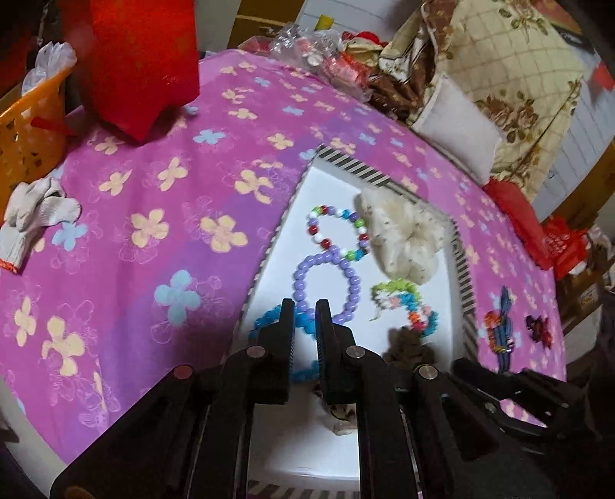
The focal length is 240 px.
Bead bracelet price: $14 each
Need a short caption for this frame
Gripper above a tray of bracelets and scrunchies
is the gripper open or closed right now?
The gripper is open, with a gap between its two fingers.
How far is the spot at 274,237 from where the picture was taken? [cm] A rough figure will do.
about 21 cm
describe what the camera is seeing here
A dark two-fingered gripper is over a white tray with a striped rim that holds beaded bracelets and scrunchies, on a purple floral cloth with baskets and cushions around it.
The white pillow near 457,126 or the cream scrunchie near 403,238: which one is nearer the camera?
the cream scrunchie
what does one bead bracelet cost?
One bead bracelet costs $14.
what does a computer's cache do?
A cache keeps recently or often used data in fast storage so it can be reached more quickly.
